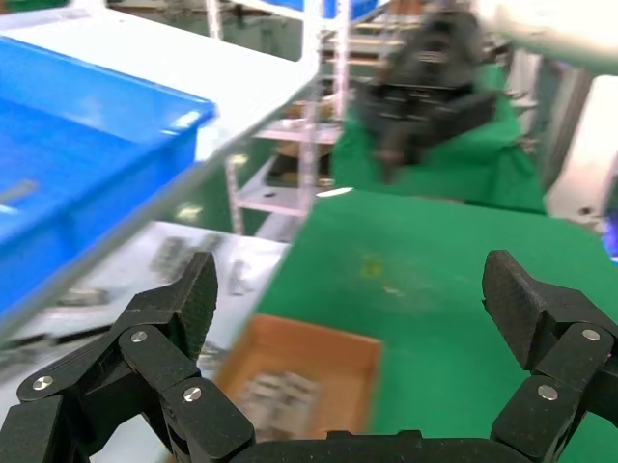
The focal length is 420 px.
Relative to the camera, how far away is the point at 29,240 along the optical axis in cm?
26.1

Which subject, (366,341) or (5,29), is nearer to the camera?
(366,341)

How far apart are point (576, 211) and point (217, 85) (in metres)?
1.766

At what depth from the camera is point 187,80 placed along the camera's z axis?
66.8 centimetres

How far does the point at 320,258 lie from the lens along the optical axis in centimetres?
77.8

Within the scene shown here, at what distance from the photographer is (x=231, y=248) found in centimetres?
96.8

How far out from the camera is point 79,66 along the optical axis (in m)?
0.451

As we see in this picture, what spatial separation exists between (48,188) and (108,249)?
102 mm

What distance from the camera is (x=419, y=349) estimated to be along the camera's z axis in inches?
23.68

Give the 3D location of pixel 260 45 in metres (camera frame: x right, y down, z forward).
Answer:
(-0.450, -1.725, 3.923)

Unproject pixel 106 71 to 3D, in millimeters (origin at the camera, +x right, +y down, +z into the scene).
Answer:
(-213, -169, 449)

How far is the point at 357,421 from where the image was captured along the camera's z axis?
0.503 m

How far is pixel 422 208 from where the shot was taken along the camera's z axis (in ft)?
3.038

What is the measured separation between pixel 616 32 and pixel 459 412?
492 millimetres

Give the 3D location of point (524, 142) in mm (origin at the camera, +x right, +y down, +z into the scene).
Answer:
(693, -286, 1329)

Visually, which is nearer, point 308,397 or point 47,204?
point 47,204

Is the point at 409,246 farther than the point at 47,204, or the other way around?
the point at 409,246

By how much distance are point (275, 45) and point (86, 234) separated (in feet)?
13.186

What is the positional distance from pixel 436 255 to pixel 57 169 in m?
0.624

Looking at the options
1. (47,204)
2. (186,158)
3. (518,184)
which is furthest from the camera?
(518,184)

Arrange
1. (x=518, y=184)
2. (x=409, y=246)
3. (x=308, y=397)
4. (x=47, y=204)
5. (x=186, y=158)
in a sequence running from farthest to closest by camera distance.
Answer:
1. (x=518, y=184)
2. (x=409, y=246)
3. (x=308, y=397)
4. (x=186, y=158)
5. (x=47, y=204)

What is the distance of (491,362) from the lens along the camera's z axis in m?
0.582

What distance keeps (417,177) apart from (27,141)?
3.982ft
